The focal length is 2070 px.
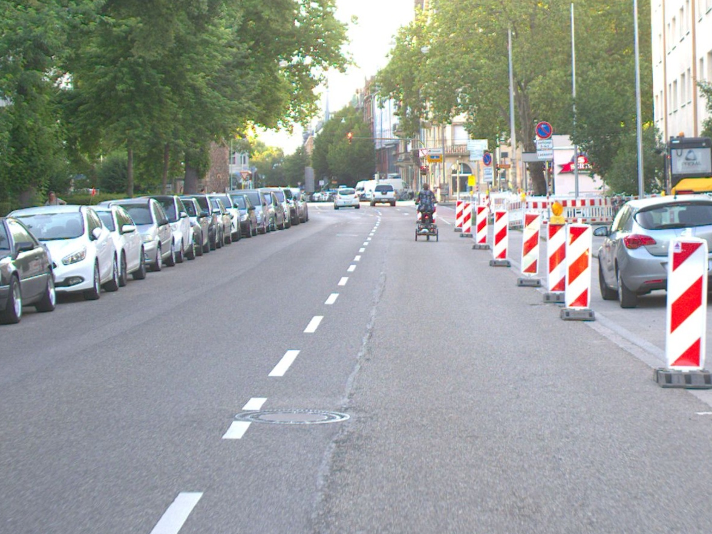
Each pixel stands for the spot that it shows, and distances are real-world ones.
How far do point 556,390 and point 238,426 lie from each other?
140 inches

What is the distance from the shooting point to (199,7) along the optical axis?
59.9 m

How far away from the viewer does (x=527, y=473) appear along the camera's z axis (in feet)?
37.7

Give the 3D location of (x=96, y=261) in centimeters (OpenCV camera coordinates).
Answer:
(-388, -9, 3117)

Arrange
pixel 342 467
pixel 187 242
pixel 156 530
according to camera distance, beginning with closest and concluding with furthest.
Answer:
pixel 156 530 < pixel 342 467 < pixel 187 242

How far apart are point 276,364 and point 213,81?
5617 cm

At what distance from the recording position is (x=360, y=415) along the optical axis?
14.5 metres

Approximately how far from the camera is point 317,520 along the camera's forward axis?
9.79 meters

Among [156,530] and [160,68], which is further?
[160,68]

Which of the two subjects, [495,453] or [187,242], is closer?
[495,453]

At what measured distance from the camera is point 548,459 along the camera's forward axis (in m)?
12.1

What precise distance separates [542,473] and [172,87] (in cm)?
6185

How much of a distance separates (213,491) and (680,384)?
6.71 meters

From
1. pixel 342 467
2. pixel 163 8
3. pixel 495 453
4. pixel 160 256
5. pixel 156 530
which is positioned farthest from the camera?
pixel 163 8

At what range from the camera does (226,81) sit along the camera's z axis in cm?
7412

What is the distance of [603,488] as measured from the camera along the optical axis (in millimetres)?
10959

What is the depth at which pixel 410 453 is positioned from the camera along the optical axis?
1230cm

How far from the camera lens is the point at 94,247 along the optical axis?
103 ft

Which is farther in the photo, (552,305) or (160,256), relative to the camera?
(160,256)

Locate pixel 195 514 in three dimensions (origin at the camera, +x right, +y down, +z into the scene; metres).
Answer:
(-0.77, 1.18, 10.00)

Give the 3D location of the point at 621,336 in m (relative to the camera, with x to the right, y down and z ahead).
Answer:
(2.89, 0.76, 22.50)

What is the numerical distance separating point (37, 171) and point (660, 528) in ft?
154

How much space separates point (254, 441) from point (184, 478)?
5.37ft
